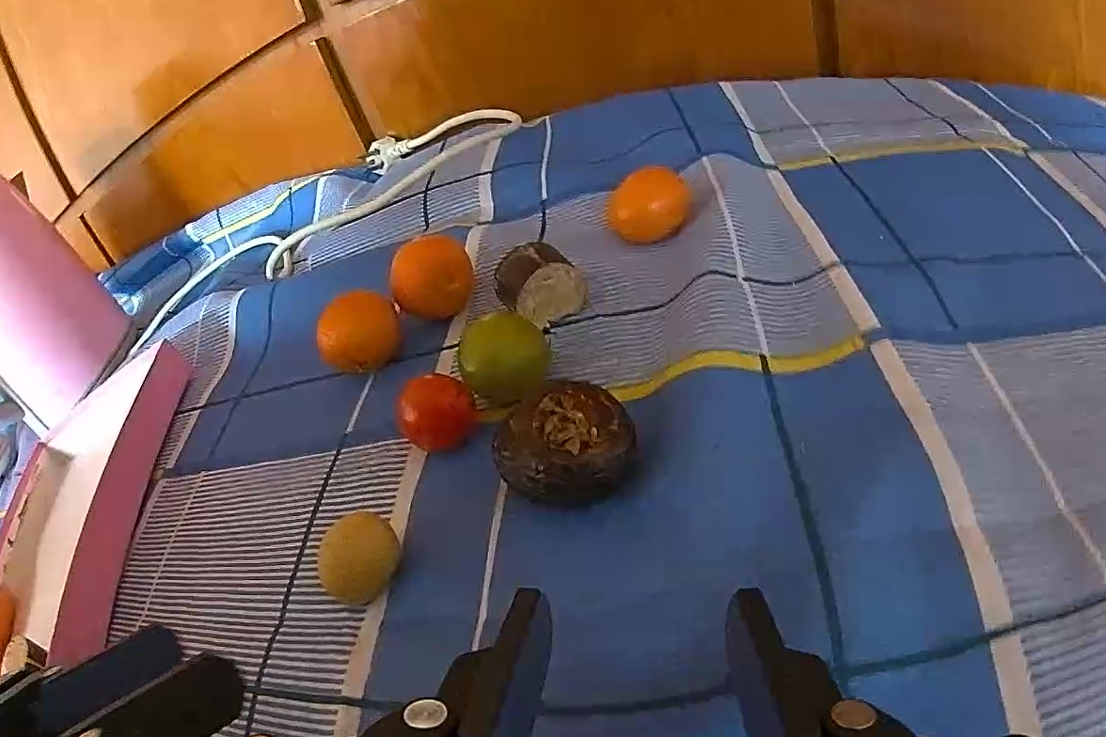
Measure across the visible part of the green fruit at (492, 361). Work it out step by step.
Actual span ≈ 3.2 cm
Endpoints: (464, 379), (541, 331)
Span in pixels = √((541 - 464)² + (379 - 331)²) = 91 px
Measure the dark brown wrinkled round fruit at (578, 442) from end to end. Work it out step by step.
Actual span ≈ 4.3 cm
Endpoints: (494, 442), (636, 442)
Span in pixels = 636 - 494 = 142 px
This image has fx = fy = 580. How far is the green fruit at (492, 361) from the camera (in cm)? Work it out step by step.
Distance = focal length × actual span / span in pixels = 580 × 3.2 / 91 = 20.4 cm
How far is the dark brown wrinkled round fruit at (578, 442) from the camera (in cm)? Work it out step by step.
Distance = focal length × actual span / span in pixels = 580 × 4.3 / 142 = 17.6 cm
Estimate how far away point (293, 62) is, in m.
0.339
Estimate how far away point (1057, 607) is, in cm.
11.3
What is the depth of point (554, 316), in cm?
23.1
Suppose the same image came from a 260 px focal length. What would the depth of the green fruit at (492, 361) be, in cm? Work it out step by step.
Distance = focal length × actual span / span in pixels = 260 × 3.2 / 91 = 9.1 cm
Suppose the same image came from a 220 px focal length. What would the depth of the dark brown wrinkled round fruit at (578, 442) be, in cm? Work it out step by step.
Distance = focal length × actual span / span in pixels = 220 × 4.3 / 142 = 6.7 cm
